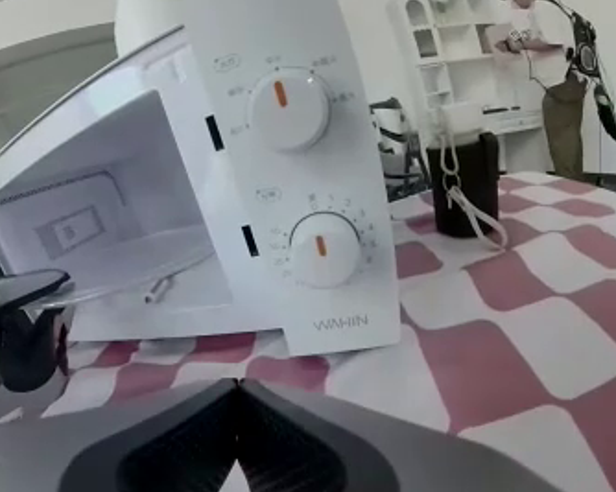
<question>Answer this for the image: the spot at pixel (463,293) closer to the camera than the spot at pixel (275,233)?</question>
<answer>no</answer>
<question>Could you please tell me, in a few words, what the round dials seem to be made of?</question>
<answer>White plastic, it seems</answer>
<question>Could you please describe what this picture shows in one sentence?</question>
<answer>A white appliance with two dials and an open compartment stands on a pink-and-white checkered surface, with a black container, shelves and a partly visible person behind it.</answer>
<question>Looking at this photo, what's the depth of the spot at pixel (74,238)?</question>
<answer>That's 34.6 cm.</answer>
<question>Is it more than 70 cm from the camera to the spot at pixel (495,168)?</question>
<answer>no</answer>
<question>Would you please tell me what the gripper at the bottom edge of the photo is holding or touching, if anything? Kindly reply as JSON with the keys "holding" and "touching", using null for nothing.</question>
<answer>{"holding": null, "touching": null}</answer>
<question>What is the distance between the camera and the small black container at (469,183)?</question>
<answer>It's about 30.2 cm away.</answer>
